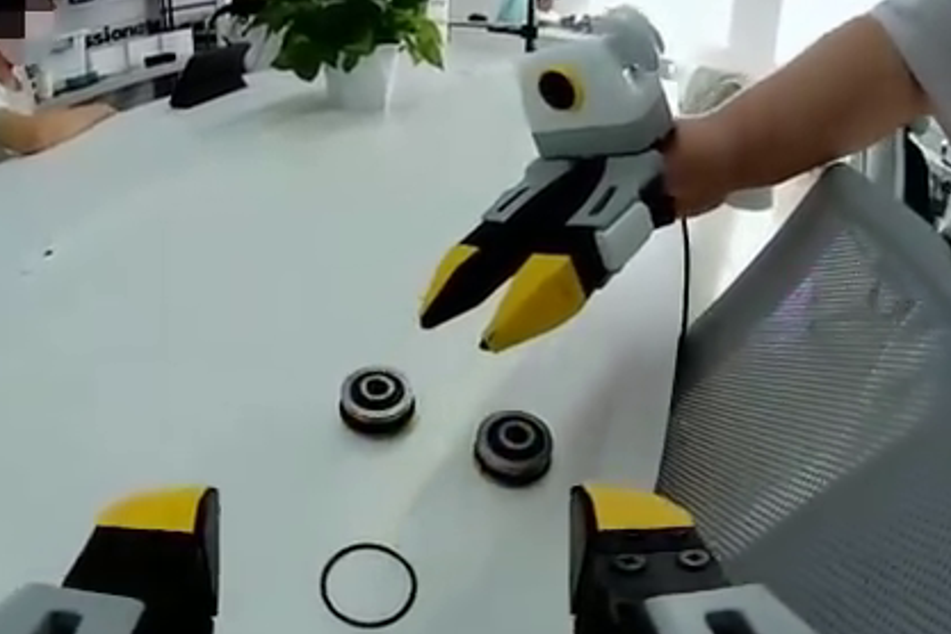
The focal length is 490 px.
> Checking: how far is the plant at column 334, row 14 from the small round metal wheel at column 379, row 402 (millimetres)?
729 millimetres
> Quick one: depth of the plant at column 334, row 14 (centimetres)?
75.3 centimetres
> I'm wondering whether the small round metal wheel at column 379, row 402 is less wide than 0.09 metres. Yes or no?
yes
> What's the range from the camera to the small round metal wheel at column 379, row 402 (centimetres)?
26.3 centimetres
